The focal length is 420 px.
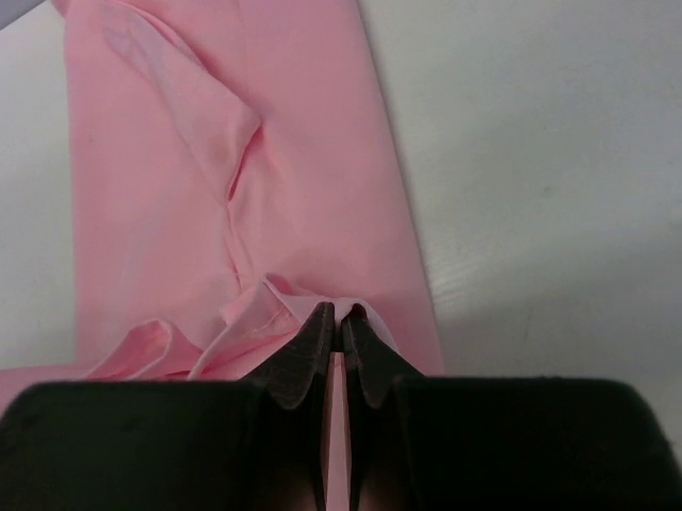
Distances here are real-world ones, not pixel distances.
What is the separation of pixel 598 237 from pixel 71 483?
0.656 ft

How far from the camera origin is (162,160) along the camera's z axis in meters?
0.26

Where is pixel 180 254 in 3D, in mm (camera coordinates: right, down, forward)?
(-91, 1, 241)

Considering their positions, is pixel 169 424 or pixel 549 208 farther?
pixel 549 208

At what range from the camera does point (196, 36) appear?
25.1cm

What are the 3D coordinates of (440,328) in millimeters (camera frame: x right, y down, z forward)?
(47, 35, 195)

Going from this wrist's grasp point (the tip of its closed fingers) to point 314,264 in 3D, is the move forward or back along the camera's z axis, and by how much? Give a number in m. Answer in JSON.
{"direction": "forward", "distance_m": 0.059}

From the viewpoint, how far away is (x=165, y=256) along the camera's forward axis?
0.24 meters

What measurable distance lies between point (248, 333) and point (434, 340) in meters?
0.09

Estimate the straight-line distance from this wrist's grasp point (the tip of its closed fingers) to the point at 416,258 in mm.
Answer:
65

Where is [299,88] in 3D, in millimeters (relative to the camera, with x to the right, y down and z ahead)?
(-21, -89, 226)

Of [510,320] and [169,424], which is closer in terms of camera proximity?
[169,424]

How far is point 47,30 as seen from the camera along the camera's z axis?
311 mm

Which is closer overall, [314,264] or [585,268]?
[585,268]

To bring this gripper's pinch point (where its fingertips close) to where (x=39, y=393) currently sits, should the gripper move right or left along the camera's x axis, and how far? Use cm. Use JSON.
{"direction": "left", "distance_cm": 2.1}

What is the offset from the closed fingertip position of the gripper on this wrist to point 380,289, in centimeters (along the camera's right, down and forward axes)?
(2.3, -0.2, 4.8)

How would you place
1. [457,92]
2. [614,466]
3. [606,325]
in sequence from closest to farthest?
[614,466], [606,325], [457,92]

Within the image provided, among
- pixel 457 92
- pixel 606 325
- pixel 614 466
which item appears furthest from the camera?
pixel 457 92

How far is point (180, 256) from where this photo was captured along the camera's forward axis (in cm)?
24.1

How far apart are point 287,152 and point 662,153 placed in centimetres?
17.0

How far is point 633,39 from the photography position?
0.18m

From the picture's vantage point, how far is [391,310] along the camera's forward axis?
19.4cm

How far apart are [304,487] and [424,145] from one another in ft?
0.57

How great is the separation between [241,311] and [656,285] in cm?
18.4

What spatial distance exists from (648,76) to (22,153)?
0.39m

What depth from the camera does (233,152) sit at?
22.7 centimetres

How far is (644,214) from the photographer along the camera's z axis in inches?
6.86
